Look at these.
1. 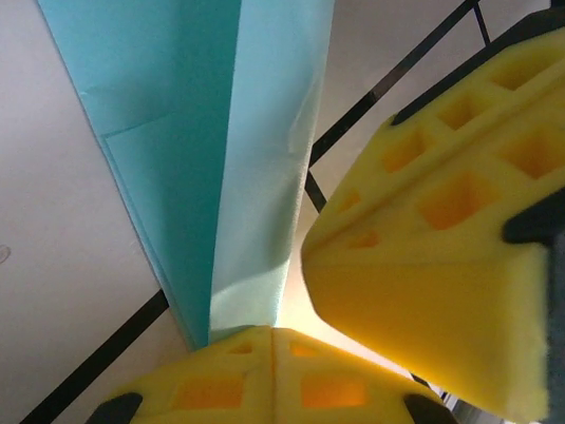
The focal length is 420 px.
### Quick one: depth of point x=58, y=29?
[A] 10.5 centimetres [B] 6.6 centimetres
B

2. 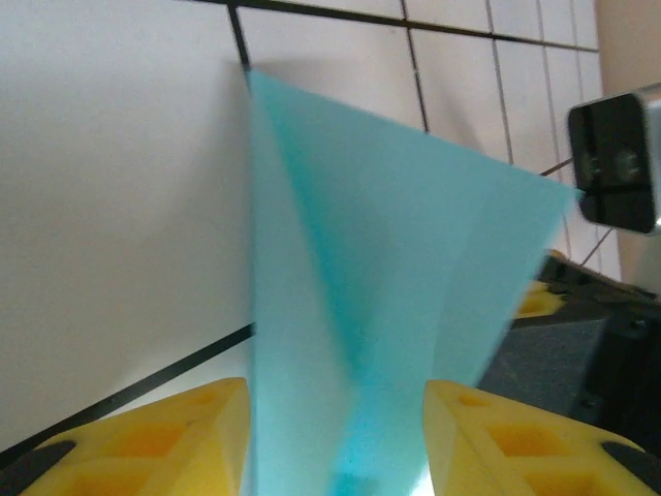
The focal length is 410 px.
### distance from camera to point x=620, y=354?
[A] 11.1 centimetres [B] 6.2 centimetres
A

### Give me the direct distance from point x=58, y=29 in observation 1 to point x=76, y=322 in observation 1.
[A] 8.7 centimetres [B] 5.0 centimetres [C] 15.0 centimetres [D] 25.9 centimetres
B

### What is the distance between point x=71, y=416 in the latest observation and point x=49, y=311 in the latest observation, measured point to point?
2.5 centimetres

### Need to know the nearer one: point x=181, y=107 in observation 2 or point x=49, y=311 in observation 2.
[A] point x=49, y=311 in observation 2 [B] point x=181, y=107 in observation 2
A

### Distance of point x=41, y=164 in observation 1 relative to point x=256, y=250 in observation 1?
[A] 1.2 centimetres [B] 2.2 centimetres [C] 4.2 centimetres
C

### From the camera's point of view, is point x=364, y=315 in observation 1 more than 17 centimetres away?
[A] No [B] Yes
A

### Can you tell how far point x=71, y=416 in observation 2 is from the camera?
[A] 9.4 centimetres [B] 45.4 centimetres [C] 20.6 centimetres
A

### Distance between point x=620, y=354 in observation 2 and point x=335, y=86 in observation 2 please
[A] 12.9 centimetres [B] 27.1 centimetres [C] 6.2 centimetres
A

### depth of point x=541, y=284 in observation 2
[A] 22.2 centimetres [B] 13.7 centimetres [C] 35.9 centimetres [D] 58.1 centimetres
B

